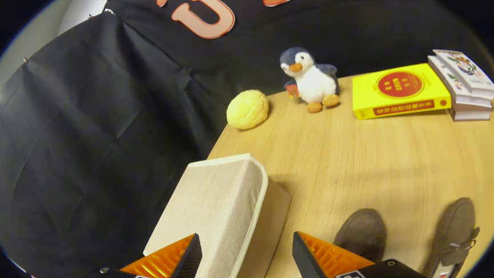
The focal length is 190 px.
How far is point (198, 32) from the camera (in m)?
0.715
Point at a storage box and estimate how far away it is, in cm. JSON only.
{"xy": [228, 203], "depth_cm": 26.1}
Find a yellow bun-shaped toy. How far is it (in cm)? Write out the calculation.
Position in the image: (249, 104)
Edge pixels: (226, 109), (268, 109)
Size in the image = 268 - 226 = 42 px
Actual size ~ 14.8 cm
Depth = focal length * actual size / size in the image = 190 * 14.8 / 42 = 67.0 cm
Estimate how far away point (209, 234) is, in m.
0.240
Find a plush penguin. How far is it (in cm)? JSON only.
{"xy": [315, 81], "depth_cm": 48.0}
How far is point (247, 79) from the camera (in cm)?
94.1
